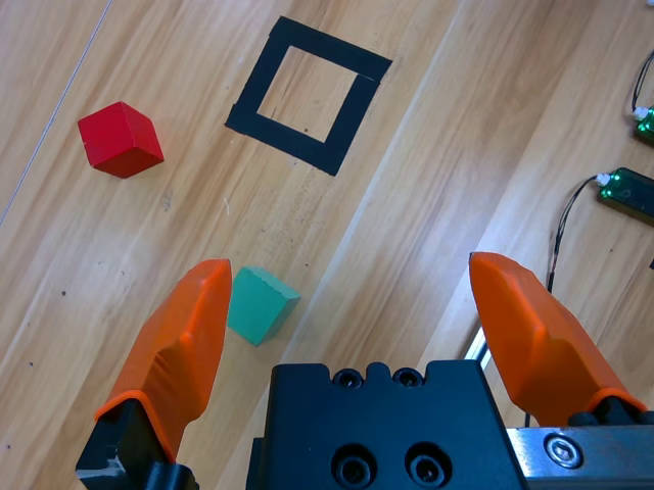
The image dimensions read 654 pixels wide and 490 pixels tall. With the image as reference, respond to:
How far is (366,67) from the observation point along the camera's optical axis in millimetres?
316

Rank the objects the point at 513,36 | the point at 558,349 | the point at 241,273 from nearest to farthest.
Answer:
the point at 558,349 < the point at 241,273 < the point at 513,36

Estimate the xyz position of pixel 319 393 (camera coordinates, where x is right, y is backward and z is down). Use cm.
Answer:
(-0.1, -7.6, 2.8)

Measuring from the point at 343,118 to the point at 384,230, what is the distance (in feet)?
0.308

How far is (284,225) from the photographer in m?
0.317

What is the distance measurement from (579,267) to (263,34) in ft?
1.001

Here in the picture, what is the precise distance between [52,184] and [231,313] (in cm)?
21.9

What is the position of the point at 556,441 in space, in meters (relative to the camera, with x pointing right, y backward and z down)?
(0.040, -0.070, 0.034)

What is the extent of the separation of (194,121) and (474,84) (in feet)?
0.741

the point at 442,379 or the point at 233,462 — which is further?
the point at 233,462

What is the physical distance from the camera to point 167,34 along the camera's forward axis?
1.135 feet

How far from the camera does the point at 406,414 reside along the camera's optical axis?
72mm

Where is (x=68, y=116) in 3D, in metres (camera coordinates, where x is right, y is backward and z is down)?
(-0.230, -0.355, -0.118)

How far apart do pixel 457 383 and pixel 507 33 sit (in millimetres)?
314

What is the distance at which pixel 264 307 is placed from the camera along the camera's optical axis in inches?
10.72

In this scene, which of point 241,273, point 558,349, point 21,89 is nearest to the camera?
point 558,349

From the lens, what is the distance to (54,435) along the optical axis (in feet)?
1.099

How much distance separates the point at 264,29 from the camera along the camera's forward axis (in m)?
0.332

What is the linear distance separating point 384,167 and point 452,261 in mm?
87

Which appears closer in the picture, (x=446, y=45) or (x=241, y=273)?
(x=241, y=273)

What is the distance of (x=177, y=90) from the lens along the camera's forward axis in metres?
0.340

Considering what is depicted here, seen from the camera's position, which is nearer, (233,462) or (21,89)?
(233,462)

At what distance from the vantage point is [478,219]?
0.294m
